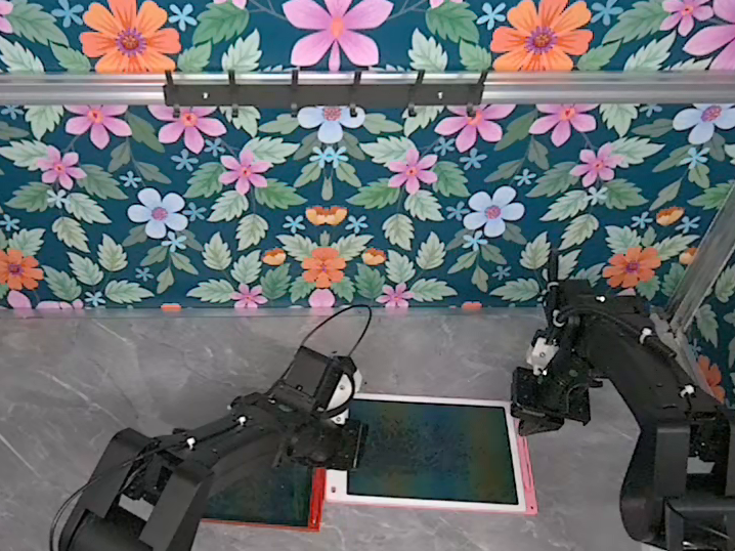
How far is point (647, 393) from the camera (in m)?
0.706
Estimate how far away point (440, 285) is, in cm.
122.4
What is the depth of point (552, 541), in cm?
97.6
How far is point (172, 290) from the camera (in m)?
1.237
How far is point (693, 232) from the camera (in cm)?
115.2
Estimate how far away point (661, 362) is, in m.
0.743
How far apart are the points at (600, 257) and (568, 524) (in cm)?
44.5
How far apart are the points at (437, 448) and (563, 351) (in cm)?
24.7
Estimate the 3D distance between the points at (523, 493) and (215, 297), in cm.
57.5
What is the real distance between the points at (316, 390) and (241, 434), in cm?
16.4
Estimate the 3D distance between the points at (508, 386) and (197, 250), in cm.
52.3
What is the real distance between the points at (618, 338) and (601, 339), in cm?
2.0
